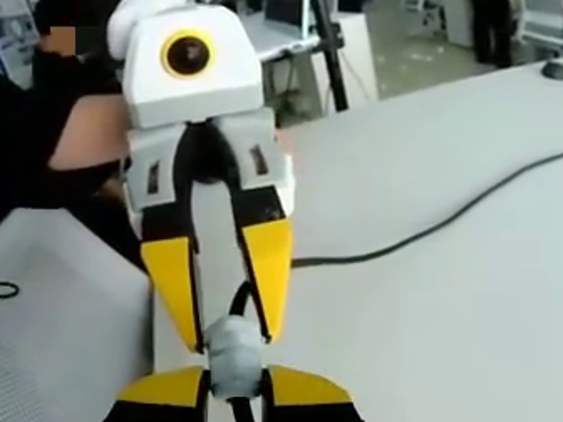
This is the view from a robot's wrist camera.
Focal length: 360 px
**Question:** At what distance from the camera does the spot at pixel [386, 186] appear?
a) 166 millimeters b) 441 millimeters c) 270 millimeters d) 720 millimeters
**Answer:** b) 441 millimeters

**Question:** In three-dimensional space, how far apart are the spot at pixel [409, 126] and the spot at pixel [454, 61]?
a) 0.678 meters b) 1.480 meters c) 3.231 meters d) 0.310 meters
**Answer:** c) 3.231 meters

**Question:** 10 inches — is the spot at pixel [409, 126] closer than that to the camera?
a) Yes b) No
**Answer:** b) No

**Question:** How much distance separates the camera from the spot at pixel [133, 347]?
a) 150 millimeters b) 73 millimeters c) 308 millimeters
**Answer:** c) 308 millimeters

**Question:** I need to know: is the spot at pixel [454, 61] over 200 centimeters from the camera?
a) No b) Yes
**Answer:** b) Yes

